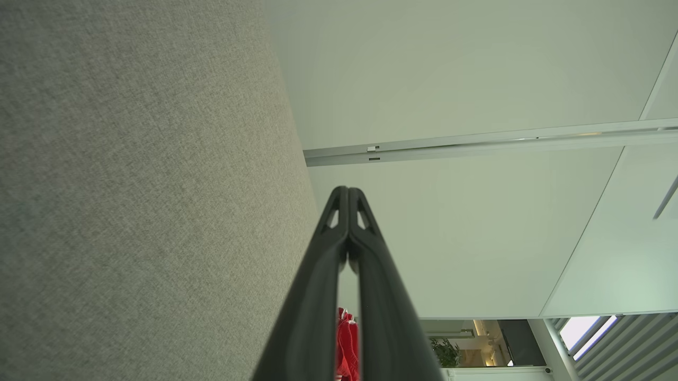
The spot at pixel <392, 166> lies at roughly 28 inches from the camera.
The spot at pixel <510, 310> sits 44 inches from the camera.
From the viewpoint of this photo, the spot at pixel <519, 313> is 44 inches away.
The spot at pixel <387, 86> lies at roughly 24 inches from the camera.
